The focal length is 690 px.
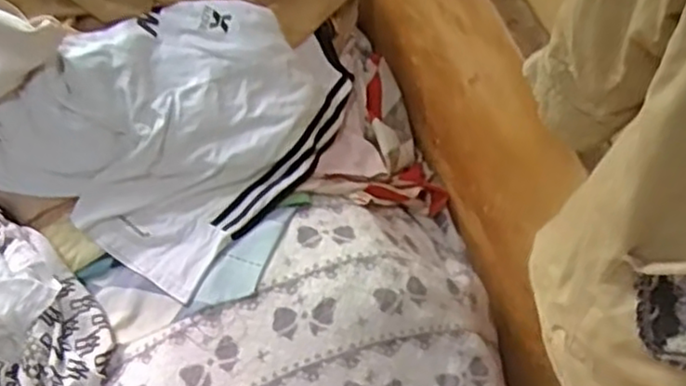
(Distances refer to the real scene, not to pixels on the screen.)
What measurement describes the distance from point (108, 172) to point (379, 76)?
16.54 inches

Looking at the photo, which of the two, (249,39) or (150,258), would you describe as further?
(249,39)

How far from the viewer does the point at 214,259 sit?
0.743 meters

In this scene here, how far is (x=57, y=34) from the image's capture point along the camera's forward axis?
74.9 centimetres

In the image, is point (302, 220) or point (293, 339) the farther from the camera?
point (302, 220)

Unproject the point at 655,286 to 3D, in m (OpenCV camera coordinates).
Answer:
(0.198, 0.062, 0.457)

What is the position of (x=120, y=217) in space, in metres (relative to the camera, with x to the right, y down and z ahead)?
(-0.259, 0.029, 0.776)

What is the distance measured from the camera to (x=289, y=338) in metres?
0.703

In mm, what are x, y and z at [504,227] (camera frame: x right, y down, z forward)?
(190, 44, 848)

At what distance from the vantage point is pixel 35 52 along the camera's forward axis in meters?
0.735

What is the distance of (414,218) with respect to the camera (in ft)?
3.000

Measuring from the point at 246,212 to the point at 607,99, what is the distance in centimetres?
38.6

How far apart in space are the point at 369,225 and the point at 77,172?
343 mm

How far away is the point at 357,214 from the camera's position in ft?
2.669

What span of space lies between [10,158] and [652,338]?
688mm

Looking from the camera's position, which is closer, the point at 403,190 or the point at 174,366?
the point at 174,366

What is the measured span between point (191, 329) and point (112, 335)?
0.303 feet

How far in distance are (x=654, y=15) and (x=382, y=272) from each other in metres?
0.365

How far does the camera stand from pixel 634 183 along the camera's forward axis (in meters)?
0.456

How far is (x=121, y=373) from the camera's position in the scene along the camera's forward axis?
71.3 centimetres

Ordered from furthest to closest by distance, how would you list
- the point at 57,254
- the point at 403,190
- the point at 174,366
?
the point at 403,190
the point at 57,254
the point at 174,366

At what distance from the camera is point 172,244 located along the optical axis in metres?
0.765

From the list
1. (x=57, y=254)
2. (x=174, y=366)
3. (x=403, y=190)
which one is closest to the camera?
(x=174, y=366)
